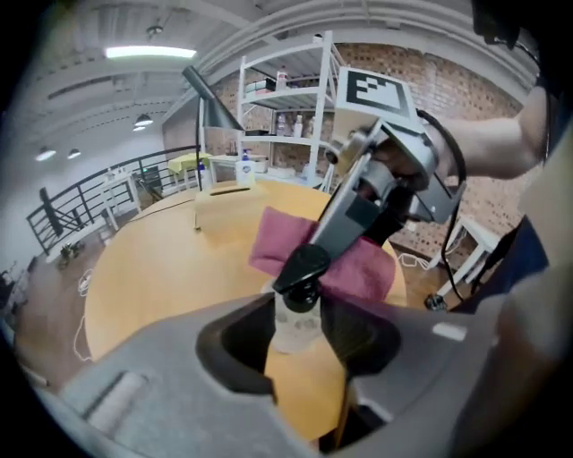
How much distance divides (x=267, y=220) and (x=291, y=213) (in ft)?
1.135

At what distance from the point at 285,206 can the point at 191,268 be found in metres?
0.377

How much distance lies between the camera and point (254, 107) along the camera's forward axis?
1609 millimetres

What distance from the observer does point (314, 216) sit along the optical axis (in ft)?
1.541

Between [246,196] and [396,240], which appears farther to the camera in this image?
[396,240]

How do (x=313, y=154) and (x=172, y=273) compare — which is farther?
(x=313, y=154)

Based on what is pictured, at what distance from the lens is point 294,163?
1.725 metres

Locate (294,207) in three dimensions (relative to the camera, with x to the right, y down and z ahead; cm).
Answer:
(0.6, -7.3, 51.1)

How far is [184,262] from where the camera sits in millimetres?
252

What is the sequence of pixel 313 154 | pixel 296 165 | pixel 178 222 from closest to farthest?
1. pixel 178 222
2. pixel 313 154
3. pixel 296 165

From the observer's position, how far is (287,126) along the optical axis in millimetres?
1505

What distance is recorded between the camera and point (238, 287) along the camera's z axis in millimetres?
226

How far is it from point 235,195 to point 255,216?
0.089 meters

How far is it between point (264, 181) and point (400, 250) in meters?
1.752

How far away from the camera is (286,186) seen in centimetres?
72.6

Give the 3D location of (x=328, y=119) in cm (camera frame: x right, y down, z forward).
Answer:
(39.7, -120.6, 124.3)

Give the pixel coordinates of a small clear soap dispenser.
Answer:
(295, 325)

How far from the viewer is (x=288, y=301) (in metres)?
0.077
